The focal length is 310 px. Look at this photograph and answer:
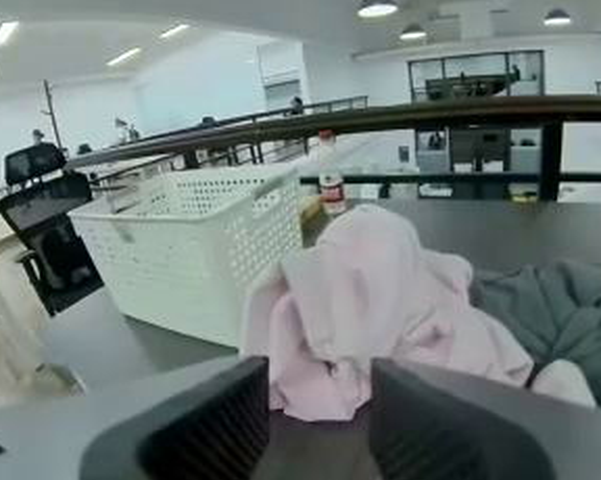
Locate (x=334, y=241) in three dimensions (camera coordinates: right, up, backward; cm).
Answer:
(3.5, -0.2, -32.5)

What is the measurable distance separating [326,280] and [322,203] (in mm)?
642

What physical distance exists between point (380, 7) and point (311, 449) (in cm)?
447.3

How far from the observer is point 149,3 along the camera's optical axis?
2.33 m

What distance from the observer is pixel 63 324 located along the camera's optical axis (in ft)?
1.84

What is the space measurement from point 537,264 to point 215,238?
0.53 metres

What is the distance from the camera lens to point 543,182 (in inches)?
29.69

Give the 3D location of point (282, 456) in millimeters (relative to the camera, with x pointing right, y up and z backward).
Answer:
(-19, -208, -278)

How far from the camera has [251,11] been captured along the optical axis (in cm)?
342.8

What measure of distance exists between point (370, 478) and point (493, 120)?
885mm

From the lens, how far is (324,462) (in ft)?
0.87

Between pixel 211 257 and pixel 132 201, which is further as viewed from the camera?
pixel 132 201

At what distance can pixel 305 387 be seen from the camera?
0.31m

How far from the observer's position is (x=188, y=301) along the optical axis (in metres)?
0.43

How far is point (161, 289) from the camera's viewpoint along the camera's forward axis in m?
0.45

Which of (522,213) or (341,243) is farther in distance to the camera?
(522,213)

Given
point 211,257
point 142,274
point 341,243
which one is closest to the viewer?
point 341,243

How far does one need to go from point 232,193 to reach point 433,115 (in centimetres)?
61.5

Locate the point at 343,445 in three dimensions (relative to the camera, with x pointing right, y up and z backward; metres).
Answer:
(0.038, -0.198, -0.278)

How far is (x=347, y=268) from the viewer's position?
0.25m

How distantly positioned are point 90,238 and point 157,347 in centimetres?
20.7

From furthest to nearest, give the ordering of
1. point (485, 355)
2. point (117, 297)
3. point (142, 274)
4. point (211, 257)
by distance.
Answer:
point (117, 297) > point (142, 274) > point (211, 257) > point (485, 355)

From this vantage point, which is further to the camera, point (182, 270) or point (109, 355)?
point (109, 355)
